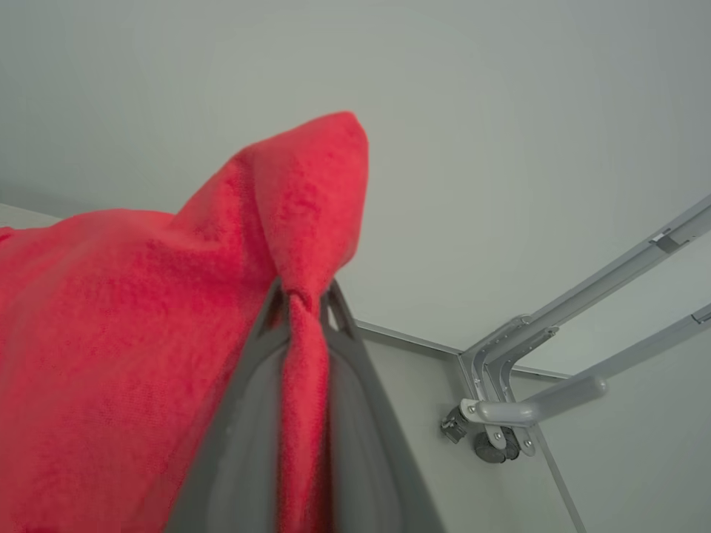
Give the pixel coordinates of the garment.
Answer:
(58, 356)

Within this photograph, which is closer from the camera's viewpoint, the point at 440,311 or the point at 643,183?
the point at 643,183

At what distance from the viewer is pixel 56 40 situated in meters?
0.310

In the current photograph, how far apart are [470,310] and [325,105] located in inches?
20.27

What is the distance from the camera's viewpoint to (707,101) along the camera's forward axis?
1.616 feet

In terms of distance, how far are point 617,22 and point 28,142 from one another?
0.672m

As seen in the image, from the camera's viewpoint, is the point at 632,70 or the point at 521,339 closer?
the point at 632,70

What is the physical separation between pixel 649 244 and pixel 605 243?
2.34 inches

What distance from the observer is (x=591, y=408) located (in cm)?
71.3

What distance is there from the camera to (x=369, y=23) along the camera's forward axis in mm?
362

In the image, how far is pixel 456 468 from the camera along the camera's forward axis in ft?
2.236

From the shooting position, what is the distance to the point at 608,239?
658 mm

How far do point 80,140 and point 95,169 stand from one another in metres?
0.040

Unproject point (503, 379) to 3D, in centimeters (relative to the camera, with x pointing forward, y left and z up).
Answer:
(80.7, -31.0, -23.8)

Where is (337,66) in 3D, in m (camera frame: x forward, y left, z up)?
(0.385, 0.020, 0.216)

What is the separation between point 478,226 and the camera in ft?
1.934

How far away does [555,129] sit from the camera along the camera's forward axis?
48.9 centimetres

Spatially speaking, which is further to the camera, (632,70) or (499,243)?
(499,243)
